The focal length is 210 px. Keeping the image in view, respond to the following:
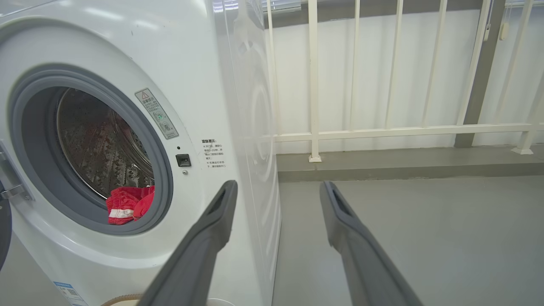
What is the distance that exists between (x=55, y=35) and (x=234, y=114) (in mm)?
291

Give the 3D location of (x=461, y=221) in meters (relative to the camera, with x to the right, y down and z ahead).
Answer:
(0.768, 0.206, 0.804)

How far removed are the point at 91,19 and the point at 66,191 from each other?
0.39 metres

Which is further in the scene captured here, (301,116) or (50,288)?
(301,116)

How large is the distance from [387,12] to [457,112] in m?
0.72

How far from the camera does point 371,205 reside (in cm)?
96.7

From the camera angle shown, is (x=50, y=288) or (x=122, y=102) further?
(x=50, y=288)

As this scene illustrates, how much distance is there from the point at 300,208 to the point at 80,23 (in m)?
0.92

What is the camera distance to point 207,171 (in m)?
0.34

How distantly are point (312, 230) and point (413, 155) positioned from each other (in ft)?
2.87

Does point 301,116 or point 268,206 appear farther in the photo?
point 301,116

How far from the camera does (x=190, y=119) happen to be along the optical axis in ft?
0.99

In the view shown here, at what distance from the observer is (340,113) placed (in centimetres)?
130.6

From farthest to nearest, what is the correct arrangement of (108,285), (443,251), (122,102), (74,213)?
(443,251)
(108,285)
(74,213)
(122,102)

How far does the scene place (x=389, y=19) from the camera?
3.541 feet

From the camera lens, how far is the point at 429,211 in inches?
34.82

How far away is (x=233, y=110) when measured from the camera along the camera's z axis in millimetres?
313

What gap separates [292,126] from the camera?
54.30 inches

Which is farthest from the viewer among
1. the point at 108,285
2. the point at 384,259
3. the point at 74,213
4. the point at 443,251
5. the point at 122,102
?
the point at 443,251

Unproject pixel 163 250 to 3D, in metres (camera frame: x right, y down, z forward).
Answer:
(-0.236, 0.177, 0.454)

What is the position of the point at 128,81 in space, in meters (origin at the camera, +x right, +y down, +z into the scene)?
(-0.215, -0.134, 0.309)

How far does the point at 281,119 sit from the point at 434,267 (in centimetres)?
107.9

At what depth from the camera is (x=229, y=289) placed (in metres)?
0.46
